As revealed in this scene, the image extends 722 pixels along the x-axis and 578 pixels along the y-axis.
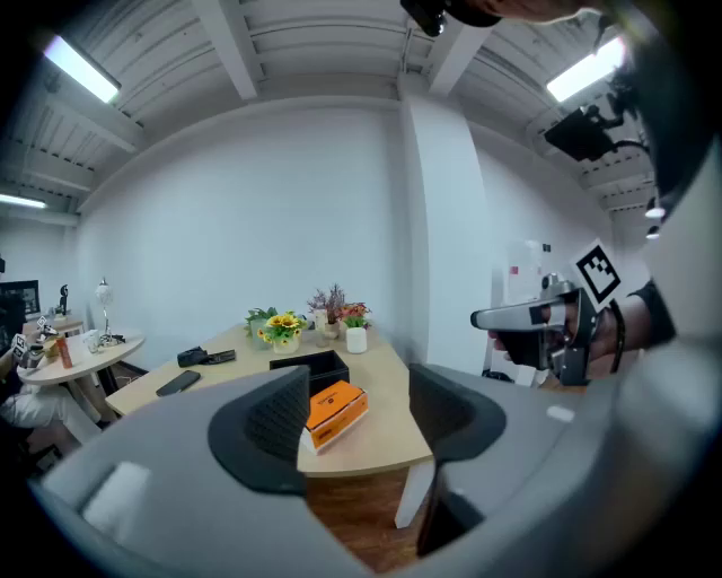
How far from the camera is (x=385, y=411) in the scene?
368 mm

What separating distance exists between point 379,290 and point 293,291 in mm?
637

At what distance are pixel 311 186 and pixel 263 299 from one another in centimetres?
93.3

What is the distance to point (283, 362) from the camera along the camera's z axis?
0.461m

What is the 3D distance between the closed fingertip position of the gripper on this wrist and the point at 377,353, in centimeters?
62.8

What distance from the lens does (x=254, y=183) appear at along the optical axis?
110.5 centimetres

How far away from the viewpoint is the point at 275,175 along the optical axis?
1122mm

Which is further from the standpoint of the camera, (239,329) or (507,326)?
(239,329)

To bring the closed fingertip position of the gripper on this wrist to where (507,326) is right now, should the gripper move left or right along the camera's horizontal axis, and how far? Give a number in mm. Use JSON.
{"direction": "right", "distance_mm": 155}

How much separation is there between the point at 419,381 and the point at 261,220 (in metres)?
1.425

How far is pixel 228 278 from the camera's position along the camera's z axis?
113.0 centimetres

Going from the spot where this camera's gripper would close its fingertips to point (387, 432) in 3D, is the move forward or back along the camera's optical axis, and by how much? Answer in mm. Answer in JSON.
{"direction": "forward", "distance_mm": 191}

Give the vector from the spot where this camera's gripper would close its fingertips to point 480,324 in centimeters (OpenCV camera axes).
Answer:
(13.5, -0.8, 6.7)

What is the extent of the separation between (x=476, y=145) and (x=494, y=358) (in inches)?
85.28

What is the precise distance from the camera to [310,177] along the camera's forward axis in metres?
1.163

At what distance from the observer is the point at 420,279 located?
1173 mm

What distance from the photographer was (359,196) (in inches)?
48.23

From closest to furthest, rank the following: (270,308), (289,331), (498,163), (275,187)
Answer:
(289,331) → (270,308) → (275,187) → (498,163)

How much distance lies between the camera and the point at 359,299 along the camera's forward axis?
4.146 ft

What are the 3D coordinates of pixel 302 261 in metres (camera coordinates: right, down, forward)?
(-0.419, -0.184, 1.193)

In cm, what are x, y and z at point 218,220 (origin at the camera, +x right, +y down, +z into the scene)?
(-114.8, -53.4, 108.9)

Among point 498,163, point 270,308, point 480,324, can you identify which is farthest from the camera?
point 498,163

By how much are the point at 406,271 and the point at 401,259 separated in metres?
0.106

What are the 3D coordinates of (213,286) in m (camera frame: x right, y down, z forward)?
(-1.174, -0.004, 1.116)

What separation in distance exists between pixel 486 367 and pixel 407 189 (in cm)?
165.7

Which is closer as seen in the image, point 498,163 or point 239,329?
point 239,329

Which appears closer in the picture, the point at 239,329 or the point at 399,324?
the point at 239,329
